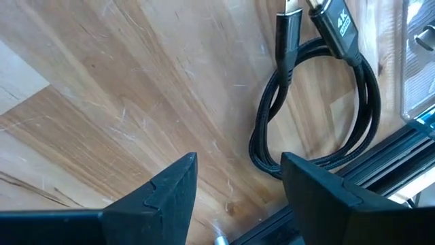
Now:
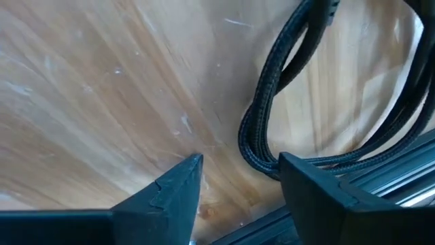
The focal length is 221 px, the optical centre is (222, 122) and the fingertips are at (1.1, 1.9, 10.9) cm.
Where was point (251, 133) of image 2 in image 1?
[257, 147]
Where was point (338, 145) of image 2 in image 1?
[323, 149]
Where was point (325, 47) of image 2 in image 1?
[296, 88]
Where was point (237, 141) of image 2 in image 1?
[248, 153]
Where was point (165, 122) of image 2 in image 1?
[203, 146]
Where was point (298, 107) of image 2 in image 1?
[286, 126]
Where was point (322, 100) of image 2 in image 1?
[302, 120]
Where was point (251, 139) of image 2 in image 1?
[257, 151]
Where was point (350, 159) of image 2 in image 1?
[335, 157]
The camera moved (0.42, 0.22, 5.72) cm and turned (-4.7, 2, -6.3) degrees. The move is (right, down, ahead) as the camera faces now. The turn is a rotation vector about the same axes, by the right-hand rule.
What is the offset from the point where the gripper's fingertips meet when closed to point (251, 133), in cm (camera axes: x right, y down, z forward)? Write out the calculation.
Match in image 1: (257, 147)
Lens distortion: small
Corrected for the turn = (257, 147) rotated by (4.7, -2, 6.3) degrees = (247, 132)
Parallax in x = 247 - 251 = -4 px, too small to triangulate
Depth by eye ≈ 10.1 cm
Right of the camera = (x - centre x) × depth / focal length = (251 - 222) × 10.1 / 221 = 1.3 cm
Down from the camera = (y - centre y) × depth / focal length = (133 - 122) × 10.1 / 221 = 0.5 cm
From the fingertips = (right, down, depth) - fingertips = (1.3, 0.5, 10.1) - (1.1, 1.9, 10.9) = (0.2, -1.4, -0.8) cm
Between the fingers? maybe
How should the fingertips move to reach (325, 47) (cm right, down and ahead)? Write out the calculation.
Match in image 1: (296, 88)
Lens distortion: small
Corrected for the turn = (296, 88) rotated by (4.7, -2, 6.3) degrees = (293, 78)
Parallax in x = 293 - 325 = -32 px
Pixels from centre = 293 - 222 = 71 px
Depth = (focal length × move right - pixels from centre × move ahead) / parallax = (221 × 0.42 - 71 × 5.72) / (-32) = (92.82 - 406.12) / (-32) = -313.3 / (-32) = 9.8 cm
Right of the camera = (x - centre x) × depth / focal length = (325 - 222) × 9.8 / 221 = 4.6 cm
Down from the camera = (y - centre y) × depth / focal length = (47 - 122) × 9.8 / 221 = -3.3 cm
From the fingertips = (right, down, depth) - fingertips = (4.6, -3.3, 9.8) - (1.1, 1.9, 10.9) = (3.5, -5.2, -1.1) cm
Between the fingers? no
